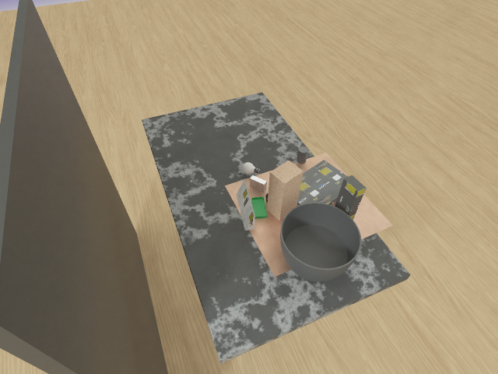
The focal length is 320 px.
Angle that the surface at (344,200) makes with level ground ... 90 deg
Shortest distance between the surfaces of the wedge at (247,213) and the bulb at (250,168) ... 7.2 cm
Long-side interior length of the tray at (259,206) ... 7.0 cm
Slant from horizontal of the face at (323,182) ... 0 deg
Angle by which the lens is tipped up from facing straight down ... 42 deg
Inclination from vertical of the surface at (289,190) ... 0 deg
